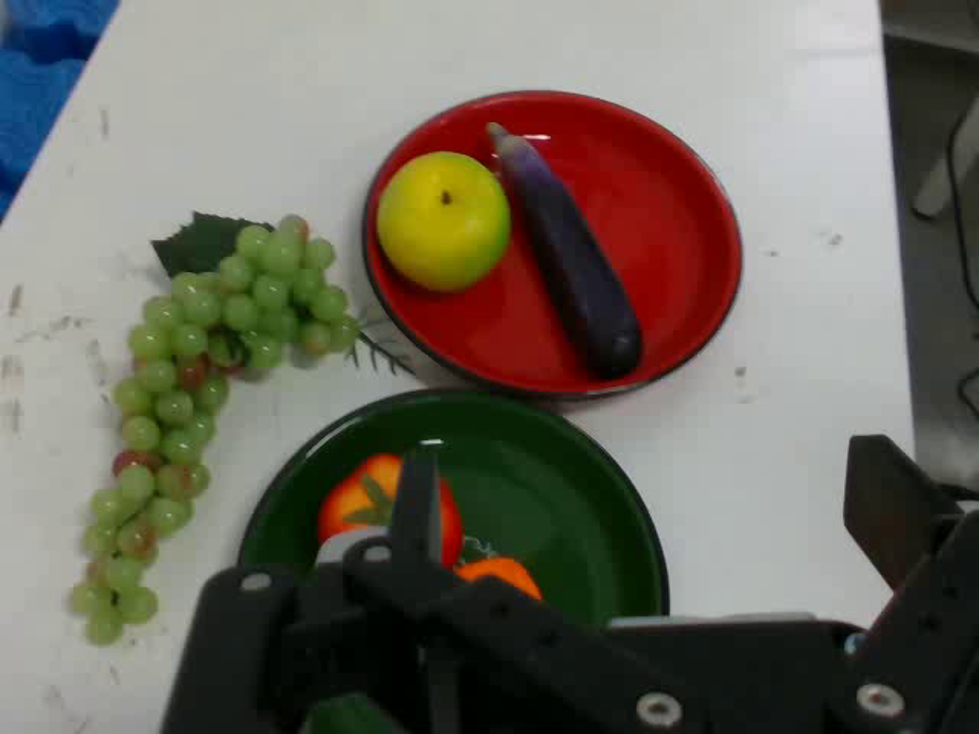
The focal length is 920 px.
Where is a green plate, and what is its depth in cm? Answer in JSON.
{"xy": [542, 496], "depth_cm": 51.7}
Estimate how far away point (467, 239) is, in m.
0.543
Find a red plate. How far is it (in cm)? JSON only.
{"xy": [653, 205], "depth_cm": 63.2}
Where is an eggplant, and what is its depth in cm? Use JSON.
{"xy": [586, 289], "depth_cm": 55.6}
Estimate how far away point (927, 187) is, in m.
1.452
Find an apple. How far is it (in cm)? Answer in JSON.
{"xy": [444, 210], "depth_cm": 54.7}
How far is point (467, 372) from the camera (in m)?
0.530
